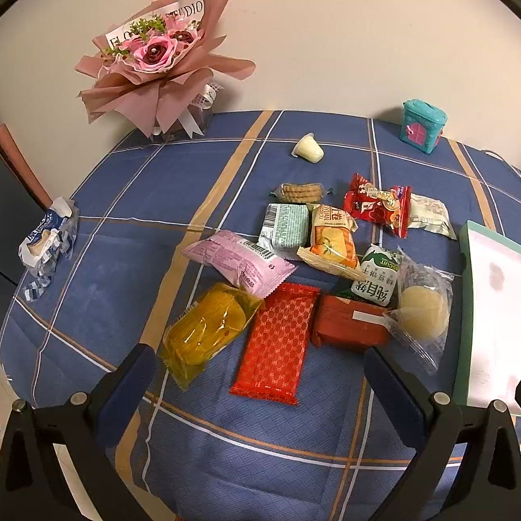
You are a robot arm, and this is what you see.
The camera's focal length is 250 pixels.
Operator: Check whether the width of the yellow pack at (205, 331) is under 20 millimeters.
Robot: No
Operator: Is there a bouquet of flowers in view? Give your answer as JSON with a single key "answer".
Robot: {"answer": "yes"}
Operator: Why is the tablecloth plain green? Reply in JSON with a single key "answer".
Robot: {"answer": "The tablecloth isn't plain green; it is blue with tan and white stripes."}
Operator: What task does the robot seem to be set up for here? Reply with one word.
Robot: Sorting
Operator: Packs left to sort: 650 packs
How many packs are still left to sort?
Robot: 650 packs
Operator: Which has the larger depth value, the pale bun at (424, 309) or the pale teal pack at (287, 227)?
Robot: The pale teal pack
